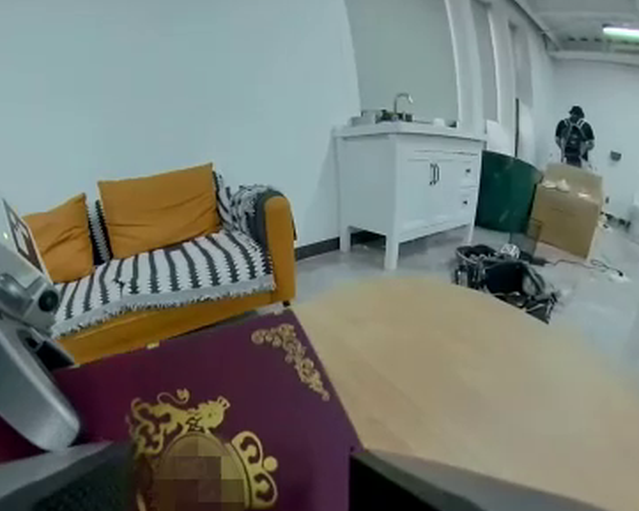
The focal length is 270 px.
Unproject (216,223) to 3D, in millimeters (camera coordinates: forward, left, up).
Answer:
(1185, 463, 161)

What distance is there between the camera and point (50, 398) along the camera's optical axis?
0.222 ft

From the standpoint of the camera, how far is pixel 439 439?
212 mm

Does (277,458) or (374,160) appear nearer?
(277,458)

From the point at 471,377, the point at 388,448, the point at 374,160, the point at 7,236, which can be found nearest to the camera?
the point at 7,236

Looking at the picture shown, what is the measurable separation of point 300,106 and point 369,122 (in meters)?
0.421

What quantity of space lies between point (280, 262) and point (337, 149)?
43.38 inches

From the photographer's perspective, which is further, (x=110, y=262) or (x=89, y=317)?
(x=110, y=262)

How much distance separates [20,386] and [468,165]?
2.260 metres

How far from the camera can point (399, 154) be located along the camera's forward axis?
1446 mm

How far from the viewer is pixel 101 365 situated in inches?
4.04

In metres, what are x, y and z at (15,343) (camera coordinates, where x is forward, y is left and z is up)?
(0.075, 0.155, -0.037)

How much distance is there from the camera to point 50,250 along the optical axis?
0.730 meters

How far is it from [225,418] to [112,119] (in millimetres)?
1484

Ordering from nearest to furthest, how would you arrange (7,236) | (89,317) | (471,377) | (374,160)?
(7,236)
(471,377)
(89,317)
(374,160)

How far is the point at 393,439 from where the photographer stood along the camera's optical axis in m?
0.213

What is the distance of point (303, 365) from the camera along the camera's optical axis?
144 millimetres

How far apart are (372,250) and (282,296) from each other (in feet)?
3.690

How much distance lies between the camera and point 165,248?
1.006 m

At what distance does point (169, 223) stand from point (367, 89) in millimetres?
1713

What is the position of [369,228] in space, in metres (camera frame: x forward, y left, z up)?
(1.738, -0.307, 0.166)

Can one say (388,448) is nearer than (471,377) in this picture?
Yes

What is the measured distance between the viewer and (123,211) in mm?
953
